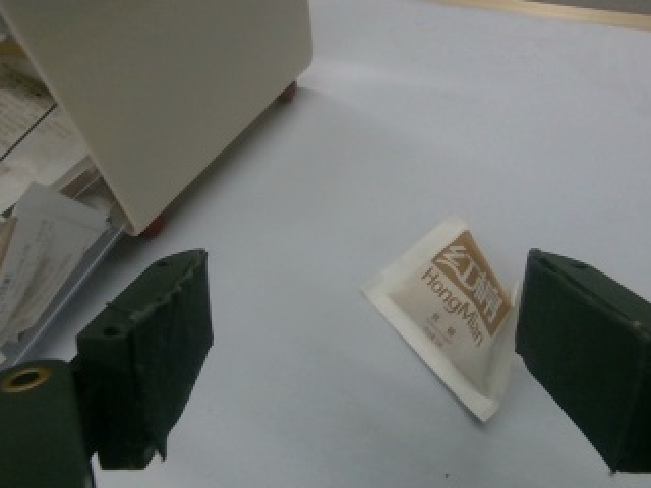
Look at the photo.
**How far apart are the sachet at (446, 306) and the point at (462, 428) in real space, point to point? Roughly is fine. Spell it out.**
Four centimetres

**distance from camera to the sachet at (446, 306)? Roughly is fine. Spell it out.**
Sixteen centimetres

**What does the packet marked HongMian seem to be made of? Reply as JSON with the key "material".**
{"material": "paper"}

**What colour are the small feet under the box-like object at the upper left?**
The small feet are red.

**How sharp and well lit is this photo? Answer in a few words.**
Dim, slightly soft and grainy

